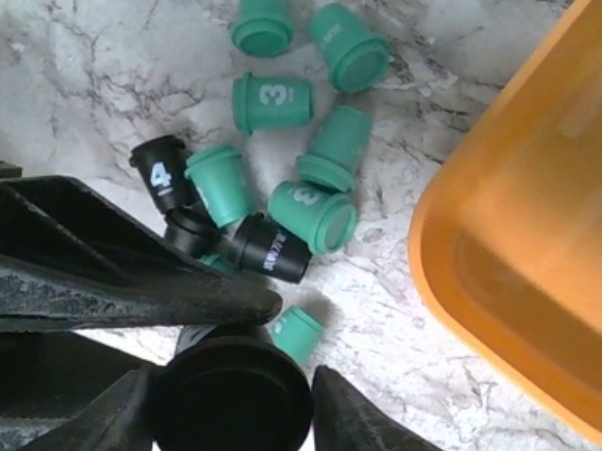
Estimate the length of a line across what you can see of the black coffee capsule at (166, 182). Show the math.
Physical size ≈ 4.1 cm
Opposite edges: (152, 141), (176, 207)
Size in the image = √((176 - 152)² + (207 - 141)²) = 70 px
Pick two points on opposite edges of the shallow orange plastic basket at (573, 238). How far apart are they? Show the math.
Physical size ≈ 17.8 cm
Opposite edges: (573, 6), (573, 426)
Size in the image = 426 - 6 = 420 px
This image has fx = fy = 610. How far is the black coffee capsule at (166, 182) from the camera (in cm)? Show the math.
Depth = focal length × physical size / size in the image = 610 × 4.1 / 70 = 35.7 cm
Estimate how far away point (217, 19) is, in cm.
38.4
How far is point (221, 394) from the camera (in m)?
0.130
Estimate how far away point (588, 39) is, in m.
0.294
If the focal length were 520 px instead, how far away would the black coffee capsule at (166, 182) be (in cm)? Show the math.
Depth = focal length × physical size / size in the image = 520 × 4.1 / 70 = 30.5 cm
